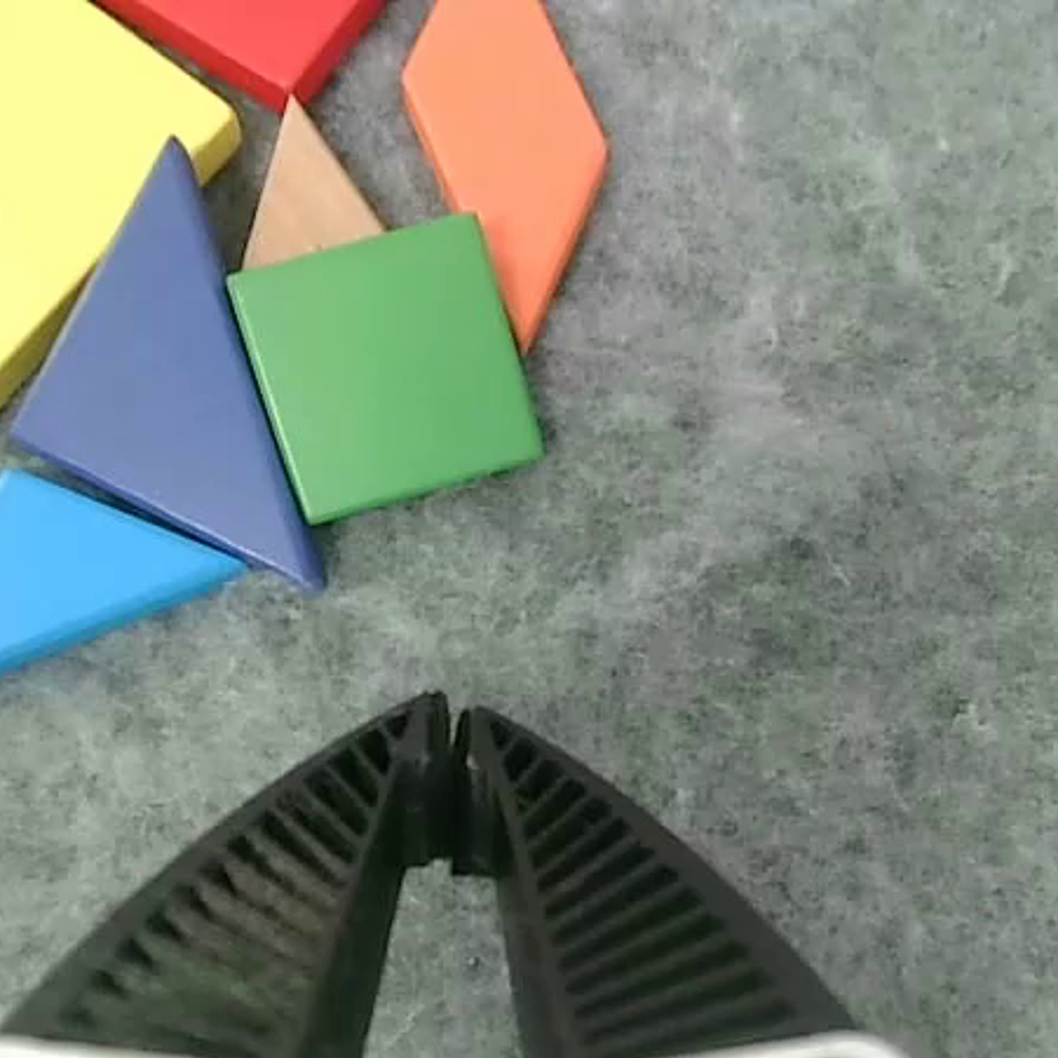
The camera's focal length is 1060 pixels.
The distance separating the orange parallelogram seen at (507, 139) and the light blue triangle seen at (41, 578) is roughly 9.0 centimetres.
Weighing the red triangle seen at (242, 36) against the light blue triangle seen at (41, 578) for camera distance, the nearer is the light blue triangle.
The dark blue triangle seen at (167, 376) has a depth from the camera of 14.6 centimetres.
